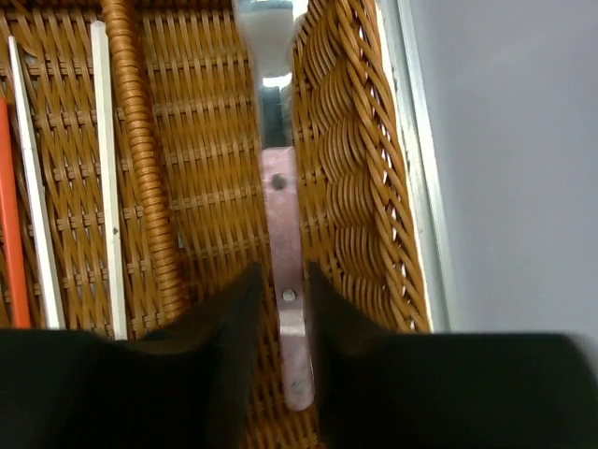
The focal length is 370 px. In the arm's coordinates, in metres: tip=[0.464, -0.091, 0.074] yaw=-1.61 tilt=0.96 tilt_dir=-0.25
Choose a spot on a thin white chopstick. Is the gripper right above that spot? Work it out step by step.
Thin white chopstick: at (44, 252)
Going straight down, the gripper lands at: (259, 264)
Gap right in the picture ≈ -0.100 m
Gap up in the picture ≈ 0.005 m
Picture right, in the arm's axes = (cos(yaw), sin(yaw)) = (cos(-1.61), sin(-1.61)) = (-0.039, -0.999)
Picture up, in the arm's axes = (-sin(yaw), cos(yaw)) = (0.999, -0.039)
Move = gap right · picture right + gap up · picture up = -0.100 · (-0.039, -0.999) + 0.005 · (0.999, -0.039) = (0.009, 0.100) m
New position = tip + move = (0.464, -0.091) + (0.009, 0.100) = (0.473, 0.009) m
Length of the move = √(0.009² + 0.100²) = 0.100 m
Lined up (within 0.02 m)? 0.100 ≥ 0.02, so no
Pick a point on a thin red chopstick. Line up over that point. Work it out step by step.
Thin red chopstick: at (11, 226)
Going straight down, the gripper lands at: (259, 264)
Gap right in the picture ≈ -0.114 m
Gap up in the picture ≈ 0.017 m
Picture right, in the arm's axes = (cos(yaw), sin(yaw)) = (cos(-1.61), sin(-1.61)) = (-0.039, -0.999)
Picture up, in the arm's axes = (-sin(yaw), cos(yaw)) = (0.999, -0.039)
Move = gap right · picture right + gap up · picture up = -0.114 · (-0.039, -0.999) + 0.017 · (0.999, -0.039) = (0.021, 0.113) m
New position = tip + move = (0.464, -0.091) + (0.021, 0.113) = (0.485, 0.022) m
Length of the move = √(0.021² + 0.113²) = 0.115 m
Lined up before moving (within 0.02 m)? 0.115 ≥ 0.02, so no
